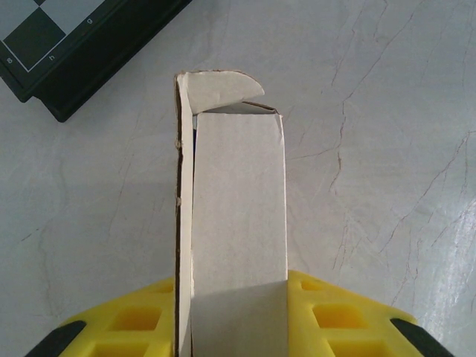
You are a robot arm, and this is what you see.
> How long is a straight line from the fingertips to the black-and-grey checkerboard located at (35, 26)? [inches] A rough figure will do.
10
> Is the box located at (232, 256) within a radius of 0.3 in around the gripper fingertips? Return a boolean.
false
